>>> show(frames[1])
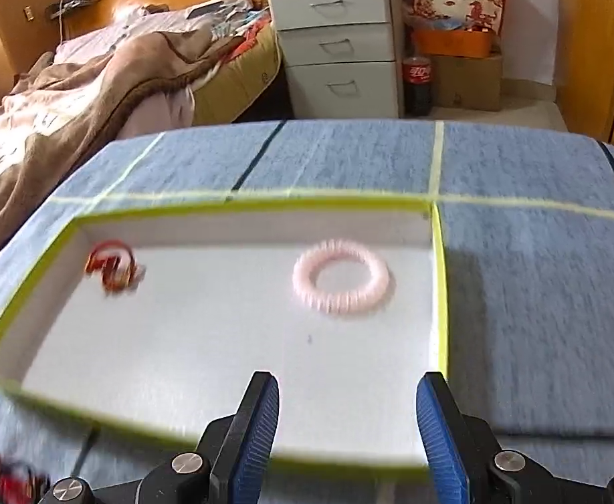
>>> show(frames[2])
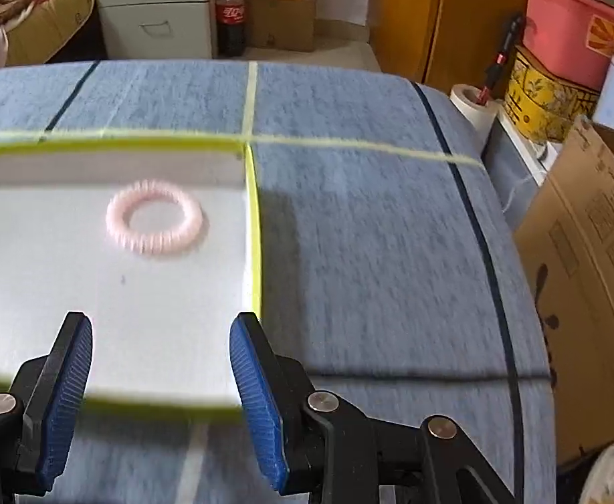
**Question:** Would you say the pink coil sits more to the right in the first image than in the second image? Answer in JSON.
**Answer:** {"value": "yes"}

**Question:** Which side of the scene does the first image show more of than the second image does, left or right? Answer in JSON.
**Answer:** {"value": "left"}

